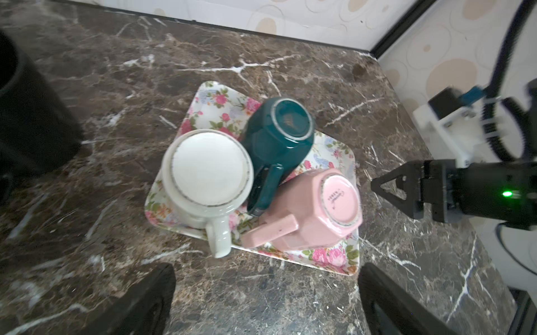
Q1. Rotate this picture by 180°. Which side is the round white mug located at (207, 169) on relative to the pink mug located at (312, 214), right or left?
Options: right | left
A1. right

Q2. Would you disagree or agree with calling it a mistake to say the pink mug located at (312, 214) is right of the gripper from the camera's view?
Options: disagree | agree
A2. disagree

